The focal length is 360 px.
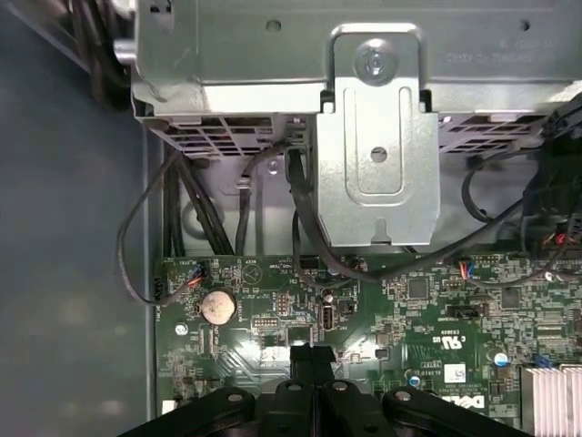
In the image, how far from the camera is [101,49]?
131mm

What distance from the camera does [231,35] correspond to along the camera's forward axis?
0.459ft

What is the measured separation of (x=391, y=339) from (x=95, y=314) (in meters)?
0.166

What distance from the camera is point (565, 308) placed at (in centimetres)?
22.4

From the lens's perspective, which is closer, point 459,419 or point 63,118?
point 459,419

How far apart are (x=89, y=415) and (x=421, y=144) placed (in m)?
0.179

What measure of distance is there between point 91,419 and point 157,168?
0.453ft

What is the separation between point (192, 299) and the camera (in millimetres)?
223

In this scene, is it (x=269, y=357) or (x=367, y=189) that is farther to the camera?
(x=269, y=357)

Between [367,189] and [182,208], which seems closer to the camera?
[367,189]

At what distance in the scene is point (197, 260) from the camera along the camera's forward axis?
223mm

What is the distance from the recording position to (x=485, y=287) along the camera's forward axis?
22.4 cm

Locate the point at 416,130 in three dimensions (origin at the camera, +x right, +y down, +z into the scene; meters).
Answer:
(0.050, -0.037, 0.142)

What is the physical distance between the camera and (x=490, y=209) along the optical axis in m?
0.239

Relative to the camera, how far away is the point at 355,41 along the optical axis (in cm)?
14.1

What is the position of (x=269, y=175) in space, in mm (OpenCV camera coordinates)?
(-14, -31, 237)

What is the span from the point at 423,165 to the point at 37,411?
0.163 m

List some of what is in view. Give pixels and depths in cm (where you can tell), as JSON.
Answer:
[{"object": "loose cables", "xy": [174, 211]}, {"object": "motherboard", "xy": [409, 310], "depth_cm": 22.4}]
